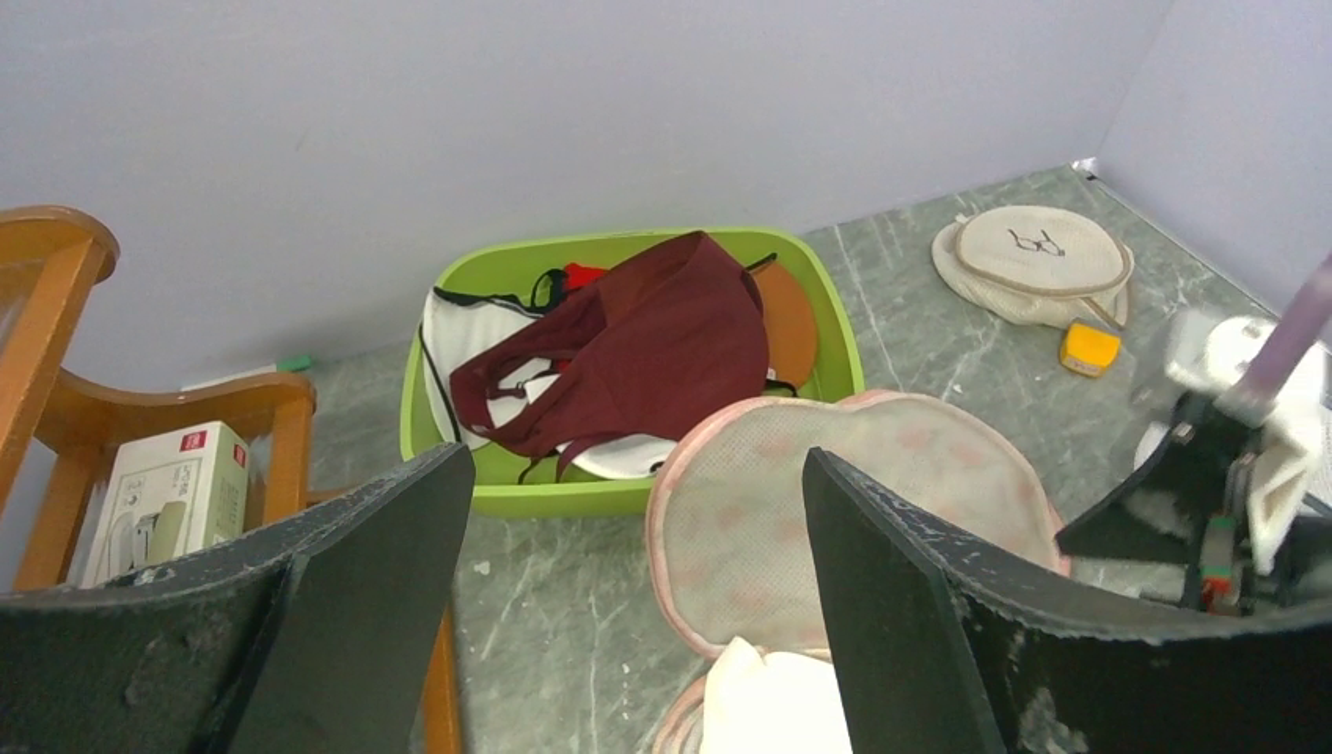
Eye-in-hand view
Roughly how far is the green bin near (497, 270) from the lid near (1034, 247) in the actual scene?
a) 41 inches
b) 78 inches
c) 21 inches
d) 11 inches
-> c)
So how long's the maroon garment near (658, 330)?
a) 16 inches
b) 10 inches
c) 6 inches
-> b)
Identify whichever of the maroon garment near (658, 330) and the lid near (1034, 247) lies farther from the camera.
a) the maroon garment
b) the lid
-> b)
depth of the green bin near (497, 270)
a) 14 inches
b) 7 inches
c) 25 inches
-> c)
